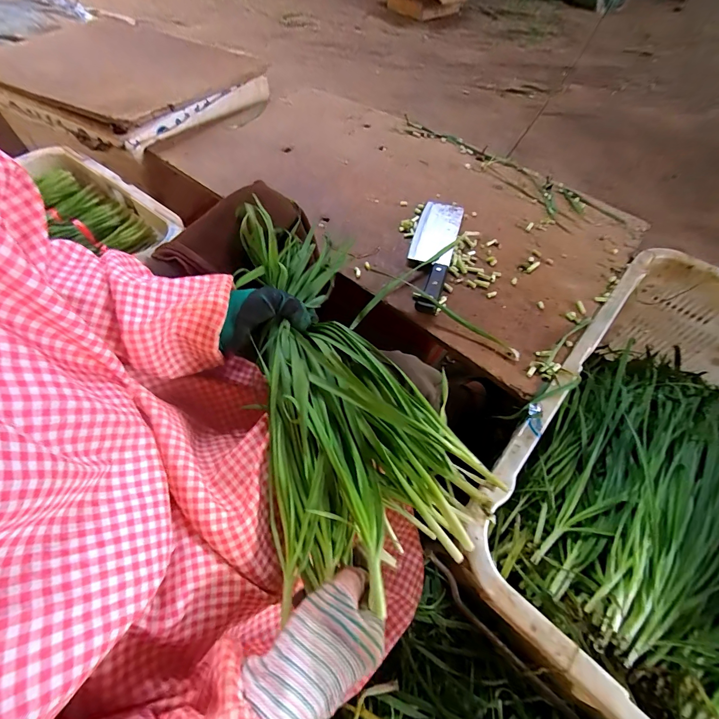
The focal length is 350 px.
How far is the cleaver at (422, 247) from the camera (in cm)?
58.4
